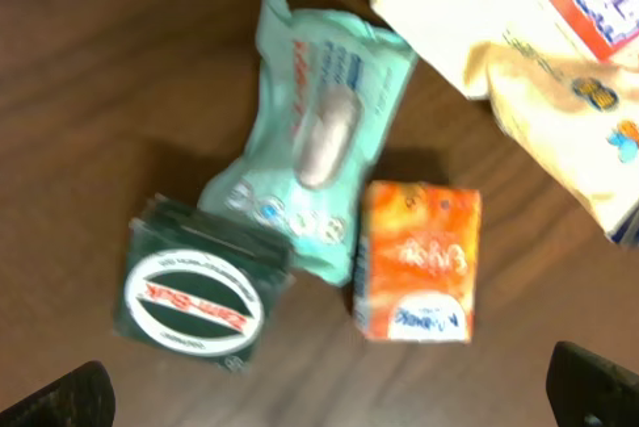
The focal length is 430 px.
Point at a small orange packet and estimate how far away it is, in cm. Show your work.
Pixel: (420, 225)
Edge pixels: (411, 339), (422, 185)
Size in the image = √((422 − 411)² + (339 − 185)²) = 154 px
Actual size ≈ 7.2 cm
Distance = focal length × actual size / size in the image = 430 × 7.2 / 154 = 20.1 cm
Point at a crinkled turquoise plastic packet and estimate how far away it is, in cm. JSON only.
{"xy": [339, 63], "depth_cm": 17.6}
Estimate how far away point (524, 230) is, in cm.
23.5
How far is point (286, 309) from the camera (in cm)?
21.3
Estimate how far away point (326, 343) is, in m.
0.22
